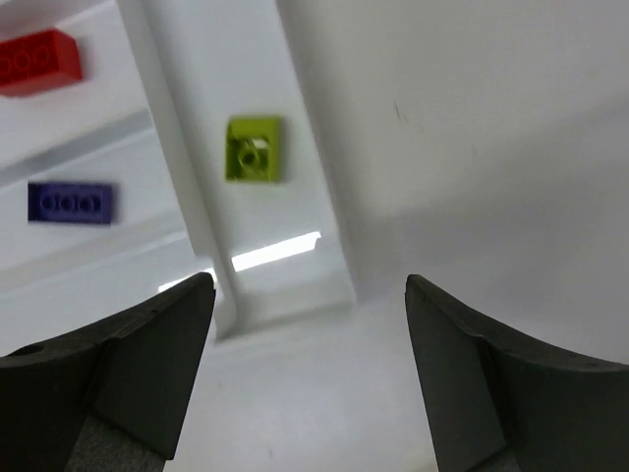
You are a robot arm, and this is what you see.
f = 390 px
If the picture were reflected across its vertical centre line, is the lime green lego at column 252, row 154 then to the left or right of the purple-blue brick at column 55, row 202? left
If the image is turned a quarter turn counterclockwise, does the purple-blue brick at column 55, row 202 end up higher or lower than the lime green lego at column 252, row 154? lower
